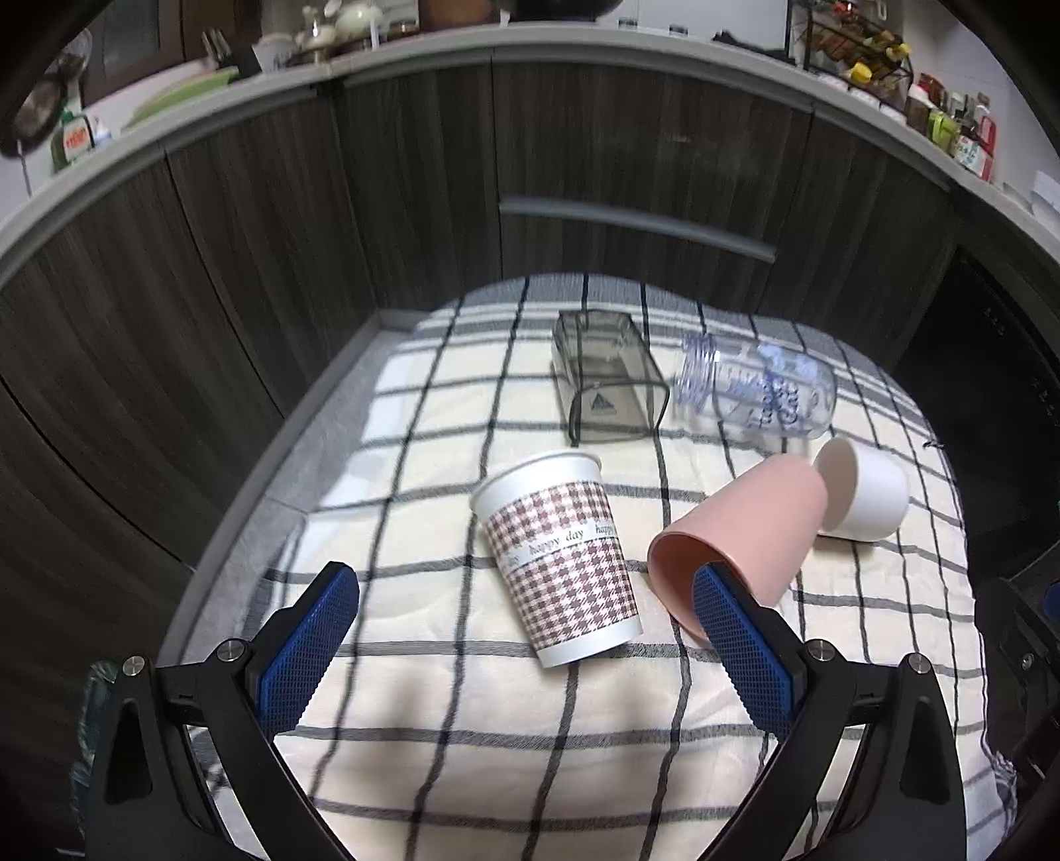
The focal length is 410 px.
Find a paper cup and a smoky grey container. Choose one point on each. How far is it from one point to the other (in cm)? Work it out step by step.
Paper cup: at (564, 557), depth ≈ 17.0 cm
Smoky grey container: at (603, 378), depth ≈ 24.2 cm
Offset in the image plane ≈ 9.5 cm
Depth offset = 24.2 - 17.0 = 7.2 cm
Distance = √(offset in the image plane² + depth offset²) = √(9.5² + 7.2²) = 11.9 cm
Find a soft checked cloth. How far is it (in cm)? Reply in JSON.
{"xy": [464, 729], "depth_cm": 16.8}
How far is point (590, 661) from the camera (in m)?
0.192
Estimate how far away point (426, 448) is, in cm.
27.7
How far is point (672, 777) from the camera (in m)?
0.147
